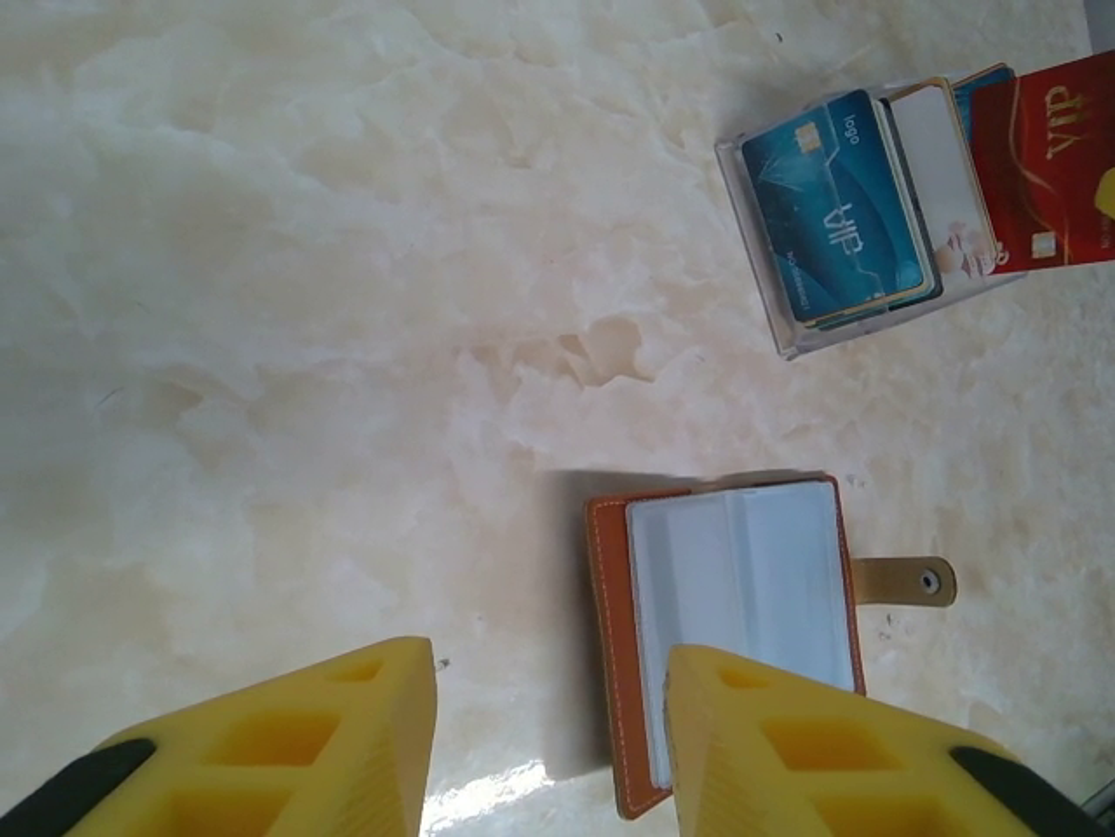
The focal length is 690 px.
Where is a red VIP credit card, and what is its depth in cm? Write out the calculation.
Position in the image: (1042, 126)
Edge pixels: (1042, 70), (1042, 267)
Size in the image = 267 − 70 = 197 px
True size ≈ 8.0 cm
Distance from the camera = focal length × true size ÷ size in the image = 690 × 8.0 ÷ 197 = 28.0 cm
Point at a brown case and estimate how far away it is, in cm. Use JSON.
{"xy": [889, 579], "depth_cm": 31.0}
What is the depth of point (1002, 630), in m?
0.397
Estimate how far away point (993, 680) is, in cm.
38.5
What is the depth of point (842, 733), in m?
0.070
